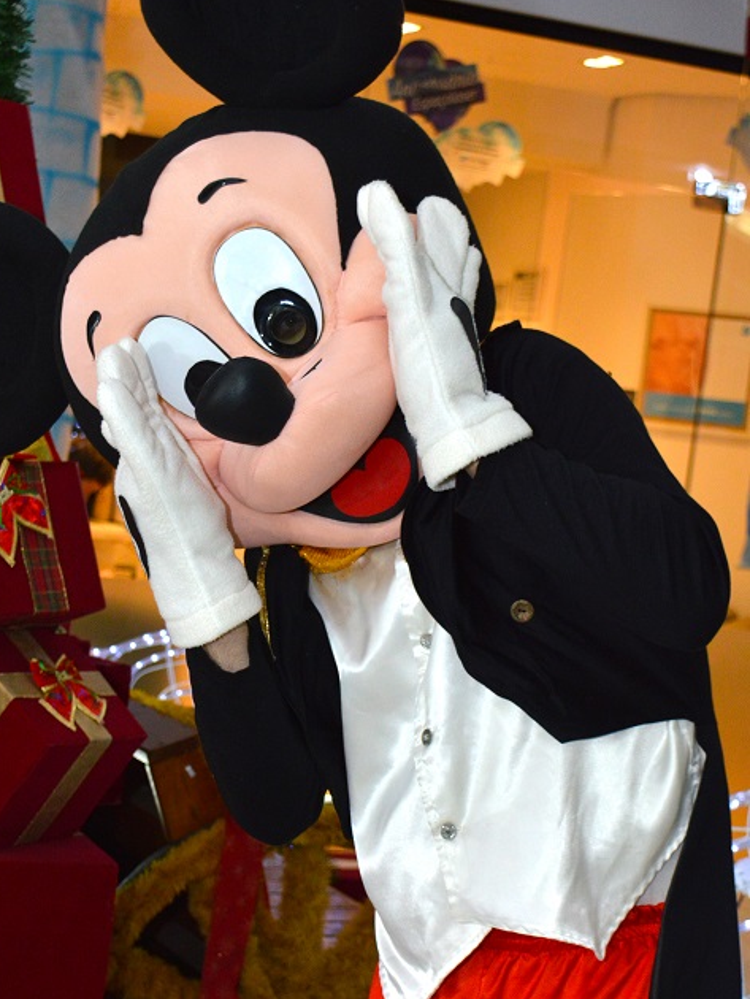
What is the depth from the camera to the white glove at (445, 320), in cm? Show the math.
Edge pixels: (383, 181), (467, 471)
True size parallel to the image plane ≈ 27.6 cm
Size in the image = √((467 − 383)² + (471 − 181)²) = 302 px
Focal length ≈ 2260 px
Distance from the camera = focal length × true size ÷ size in the image = 2260 × 27.6 ÷ 302 = 206.5 cm
